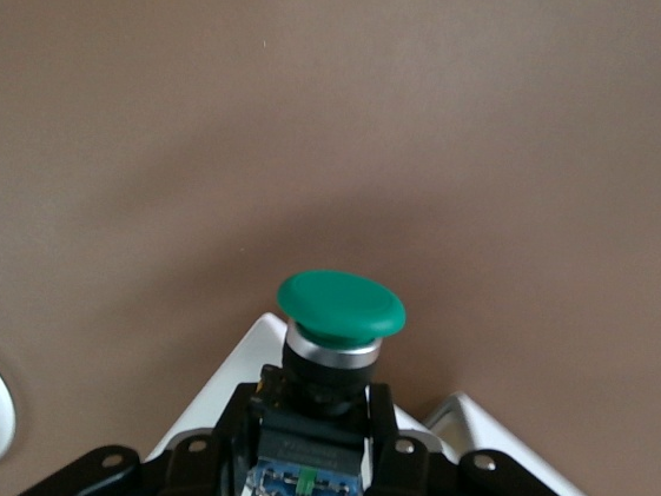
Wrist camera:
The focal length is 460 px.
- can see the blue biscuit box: No
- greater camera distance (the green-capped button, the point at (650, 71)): point at (650, 71)
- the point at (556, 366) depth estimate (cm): 39.1
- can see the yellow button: No
